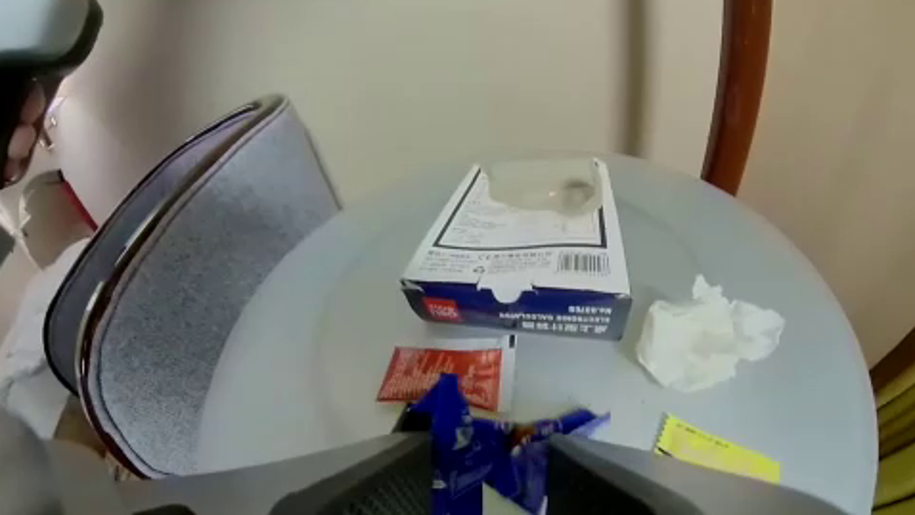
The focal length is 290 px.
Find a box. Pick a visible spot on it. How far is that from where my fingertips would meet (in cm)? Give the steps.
Where the fingertips would meet: at (472, 422), depth ≈ 10.7 cm
Box: at (498, 267), depth ≈ 15.5 cm
Forward = object depth - fingertip depth = 15.5 - 10.7 = 4.8 cm
Right of the fingertips ≈ 1.1 cm
Down from the fingertips ≈ -6.4 cm
Straight-line distance = √(forward² + right² + down²) = √(4.8² + 1.1² + (-6.4)²) = 8.1 cm
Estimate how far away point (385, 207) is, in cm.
30.0
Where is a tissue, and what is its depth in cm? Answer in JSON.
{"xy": [693, 343], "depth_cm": 13.1}
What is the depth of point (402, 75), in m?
0.50
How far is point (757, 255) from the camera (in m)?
0.18
